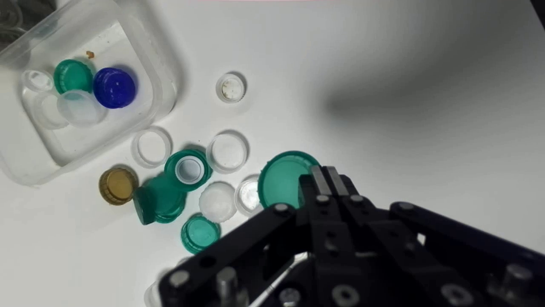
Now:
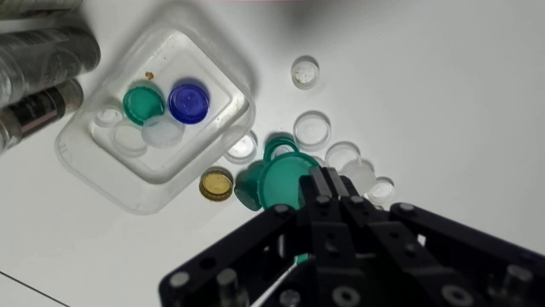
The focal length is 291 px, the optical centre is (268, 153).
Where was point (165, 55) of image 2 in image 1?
[109, 39]
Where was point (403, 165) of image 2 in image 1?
hidden
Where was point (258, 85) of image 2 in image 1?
[186, 90]
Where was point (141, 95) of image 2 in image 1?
[76, 69]
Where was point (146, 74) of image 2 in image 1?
[87, 52]
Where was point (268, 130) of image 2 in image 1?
[185, 140]
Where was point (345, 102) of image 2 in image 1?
[268, 131]
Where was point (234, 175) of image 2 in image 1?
[140, 180]
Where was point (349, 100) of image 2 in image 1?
[272, 129]
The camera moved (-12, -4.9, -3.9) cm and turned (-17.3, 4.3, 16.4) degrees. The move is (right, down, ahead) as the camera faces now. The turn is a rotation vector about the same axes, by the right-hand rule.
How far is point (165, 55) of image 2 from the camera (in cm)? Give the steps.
Same point in image 1: (109, 39)
Lens distortion: small
Corrected for the turn = (109, 39) rotated by (17.3, -4.3, -16.4) degrees = (3, -19)
Shift in x = 3 - 165 = -162 px
Pixels from centre = 3 - 268 = -265 px
Depth = (focal length × move right - pixels from centre × move ahead) / shift = (291 × (-12) - (-265) × (-3.9)) / (-162) = (-3492 - 1033.5) / (-162) = -4525.5 / (-162) = 27.9 cm
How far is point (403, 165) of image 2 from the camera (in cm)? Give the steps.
Same point in image 1: hidden, so can't triangulate
Estimated depth ≈ 34.2 cm
